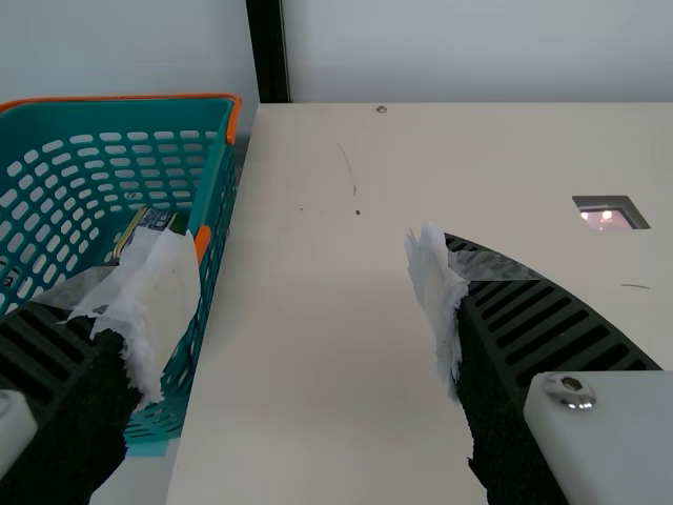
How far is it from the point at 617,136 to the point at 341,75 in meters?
0.379

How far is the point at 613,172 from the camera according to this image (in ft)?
1.563

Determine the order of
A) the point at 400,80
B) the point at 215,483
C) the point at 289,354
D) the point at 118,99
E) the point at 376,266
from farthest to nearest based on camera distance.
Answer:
the point at 400,80 > the point at 118,99 > the point at 376,266 > the point at 289,354 > the point at 215,483

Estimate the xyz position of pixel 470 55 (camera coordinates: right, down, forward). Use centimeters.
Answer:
(19.1, -27.0, 57.8)

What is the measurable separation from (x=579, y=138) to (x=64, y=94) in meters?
0.731

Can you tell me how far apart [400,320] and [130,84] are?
0.532 metres

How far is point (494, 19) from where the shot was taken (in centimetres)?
54.5

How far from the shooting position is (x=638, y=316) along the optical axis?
34.5cm

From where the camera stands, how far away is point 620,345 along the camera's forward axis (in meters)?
0.080

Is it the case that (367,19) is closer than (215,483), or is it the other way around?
(215,483)

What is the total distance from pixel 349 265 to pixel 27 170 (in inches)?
15.81

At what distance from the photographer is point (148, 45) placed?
0.559m

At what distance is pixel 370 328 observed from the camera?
0.332 m

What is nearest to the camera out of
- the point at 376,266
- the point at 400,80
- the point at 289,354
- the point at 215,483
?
the point at 215,483

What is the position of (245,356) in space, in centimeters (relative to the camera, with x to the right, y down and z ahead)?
(-7.0, 8.5, 31.5)

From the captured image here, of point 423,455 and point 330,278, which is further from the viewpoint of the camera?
point 330,278

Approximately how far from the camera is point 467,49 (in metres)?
0.574

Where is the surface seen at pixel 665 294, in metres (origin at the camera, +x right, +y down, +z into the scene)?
(0.293, 0.043, 0.361)

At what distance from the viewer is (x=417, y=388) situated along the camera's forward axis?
0.299m

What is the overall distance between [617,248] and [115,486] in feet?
1.613

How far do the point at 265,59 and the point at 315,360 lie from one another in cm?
40.4

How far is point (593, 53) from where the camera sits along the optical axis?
57.4cm

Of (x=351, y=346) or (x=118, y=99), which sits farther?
(x=118, y=99)
